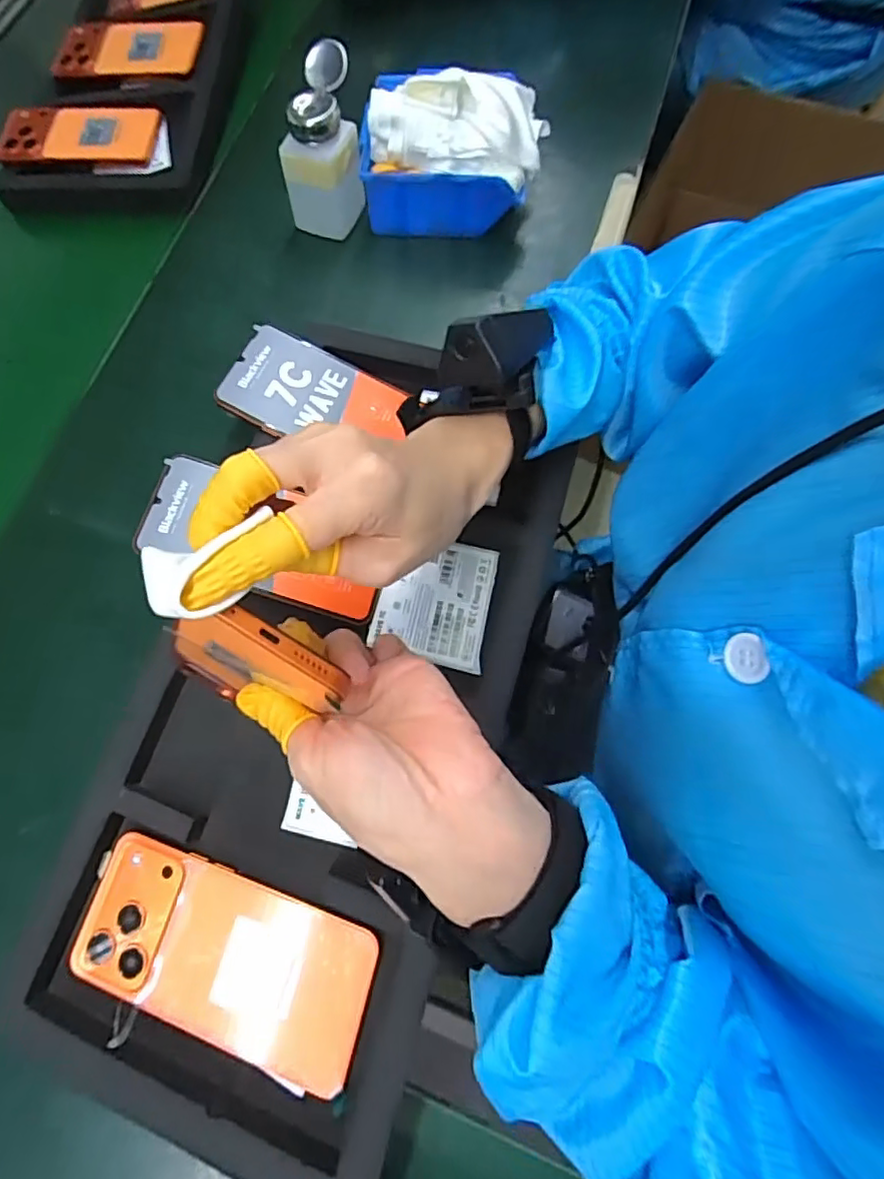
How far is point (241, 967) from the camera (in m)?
0.339
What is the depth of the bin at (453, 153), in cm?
51.6
